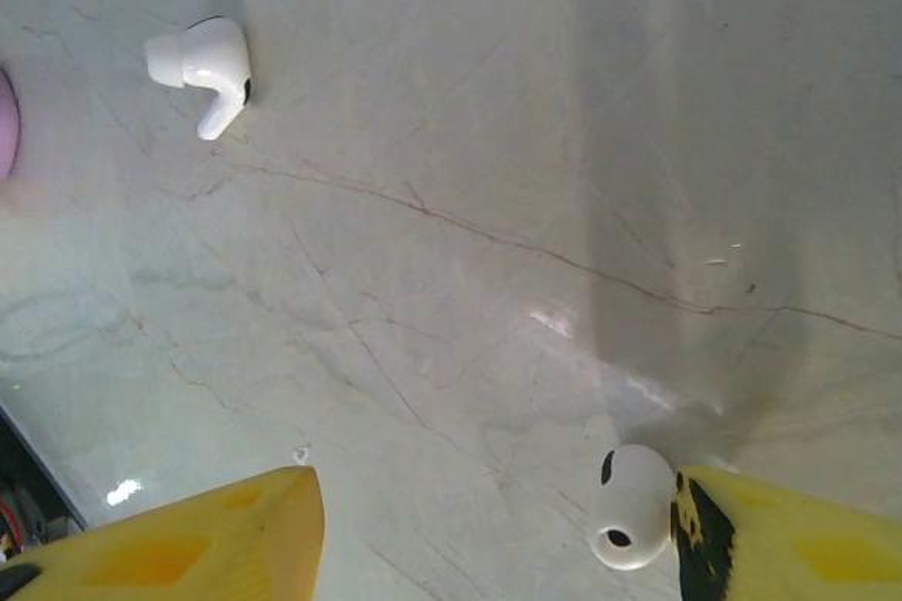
### Is the white earbud at (207, 56) positioned less than 2 inches from the arm's fingertips?
No

